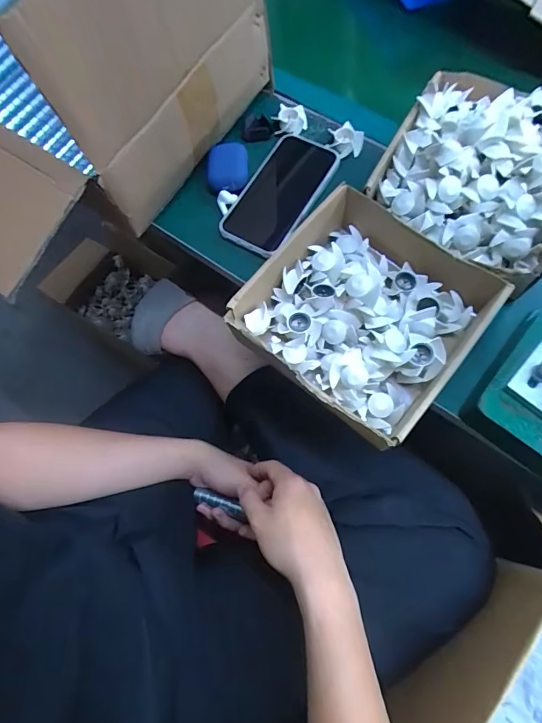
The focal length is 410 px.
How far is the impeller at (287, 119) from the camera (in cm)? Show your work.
Opposite edges: (271, 119), (307, 119)
Physical span ≈ 4.6 cm
Apparent span = 307 − 271 = 36 px
Distance from the camera = focal length × physical span ÷ apparent span = 410 × 4.6 ÷ 36 = 52.4 cm
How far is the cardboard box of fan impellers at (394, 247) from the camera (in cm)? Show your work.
Opposite edges: (284, 241), (454, 373)
Physical span ≈ 21.2 cm
Apparent span = √((454 − 284)² + (373 − 241)²) = 215 px
Distance from the camera = focal length × physical span ÷ apparent span = 410 × 21.2 ÷ 215 = 40.4 cm
